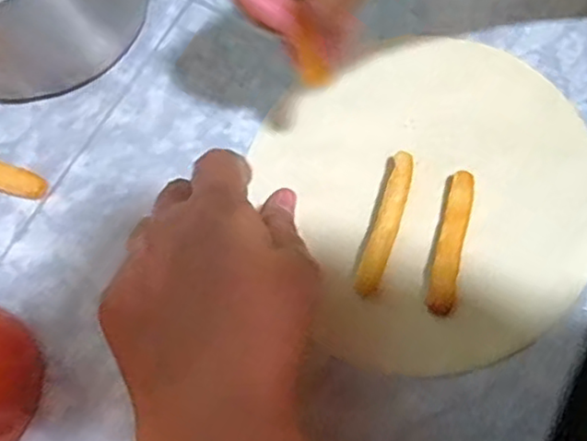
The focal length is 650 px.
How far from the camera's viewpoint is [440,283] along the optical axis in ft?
1.025

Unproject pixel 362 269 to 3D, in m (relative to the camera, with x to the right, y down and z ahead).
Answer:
(0.036, 0.024, 0.322)

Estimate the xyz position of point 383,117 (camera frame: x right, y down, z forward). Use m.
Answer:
(0.051, -0.057, 0.356)

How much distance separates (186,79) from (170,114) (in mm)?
23

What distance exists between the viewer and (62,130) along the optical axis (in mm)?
391

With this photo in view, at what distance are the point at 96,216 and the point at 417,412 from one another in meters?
0.199

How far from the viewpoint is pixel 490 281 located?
318 millimetres

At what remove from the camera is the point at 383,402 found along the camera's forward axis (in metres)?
0.309

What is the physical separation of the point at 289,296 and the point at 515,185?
0.149 meters

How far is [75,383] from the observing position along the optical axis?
0.347 metres

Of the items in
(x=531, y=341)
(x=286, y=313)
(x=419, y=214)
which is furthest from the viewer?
(x=419, y=214)

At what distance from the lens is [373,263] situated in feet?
1.057

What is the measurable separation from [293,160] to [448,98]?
0.092 meters

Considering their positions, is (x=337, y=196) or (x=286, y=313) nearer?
(x=286, y=313)

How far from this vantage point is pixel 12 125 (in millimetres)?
397

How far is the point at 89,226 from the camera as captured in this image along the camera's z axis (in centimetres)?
37.3

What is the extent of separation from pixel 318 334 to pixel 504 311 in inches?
3.63

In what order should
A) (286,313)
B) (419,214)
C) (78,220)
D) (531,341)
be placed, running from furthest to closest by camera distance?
(78,220)
(419,214)
(531,341)
(286,313)

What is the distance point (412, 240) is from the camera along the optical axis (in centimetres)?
33.2

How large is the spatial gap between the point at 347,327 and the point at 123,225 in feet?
0.441

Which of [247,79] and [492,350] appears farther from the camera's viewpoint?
[247,79]

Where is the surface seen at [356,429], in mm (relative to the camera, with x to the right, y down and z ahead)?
(31, 97, 305)

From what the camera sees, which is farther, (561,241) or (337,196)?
(337,196)
